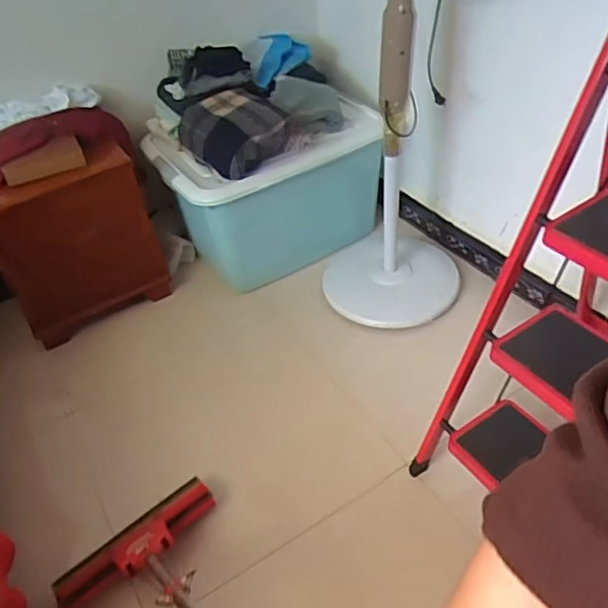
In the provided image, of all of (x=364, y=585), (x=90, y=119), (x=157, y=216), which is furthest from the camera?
(x=157, y=216)

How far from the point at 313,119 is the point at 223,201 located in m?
0.378

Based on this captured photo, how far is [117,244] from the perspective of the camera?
157.6cm

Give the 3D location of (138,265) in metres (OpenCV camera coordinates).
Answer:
(-0.467, -0.108, 1.640)

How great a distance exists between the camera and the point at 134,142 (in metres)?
1.699

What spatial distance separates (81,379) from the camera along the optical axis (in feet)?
5.083

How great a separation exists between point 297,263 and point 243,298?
0.395 m

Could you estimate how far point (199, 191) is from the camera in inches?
56.86

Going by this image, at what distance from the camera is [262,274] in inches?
77.34

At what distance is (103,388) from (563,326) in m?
1.140

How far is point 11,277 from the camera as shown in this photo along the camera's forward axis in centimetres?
147.2

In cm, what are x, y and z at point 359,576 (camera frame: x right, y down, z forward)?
(10.8, 53.1, 113.0)

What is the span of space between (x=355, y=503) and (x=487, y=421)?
0.317 metres

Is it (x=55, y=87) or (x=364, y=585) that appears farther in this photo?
(x=55, y=87)

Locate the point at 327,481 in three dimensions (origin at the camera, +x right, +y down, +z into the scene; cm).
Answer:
(5.5, 40.5, 132.5)

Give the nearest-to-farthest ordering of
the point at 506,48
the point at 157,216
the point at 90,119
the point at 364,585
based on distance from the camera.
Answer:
1. the point at 364,585
2. the point at 506,48
3. the point at 90,119
4. the point at 157,216

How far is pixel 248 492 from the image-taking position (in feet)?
4.314

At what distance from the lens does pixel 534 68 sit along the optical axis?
142.6cm

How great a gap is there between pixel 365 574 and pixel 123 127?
4.270 feet

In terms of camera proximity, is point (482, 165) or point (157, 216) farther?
point (157, 216)

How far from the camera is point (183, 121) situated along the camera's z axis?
152.1 centimetres

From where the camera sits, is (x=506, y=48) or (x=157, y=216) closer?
(x=506, y=48)

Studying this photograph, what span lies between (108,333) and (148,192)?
428 millimetres
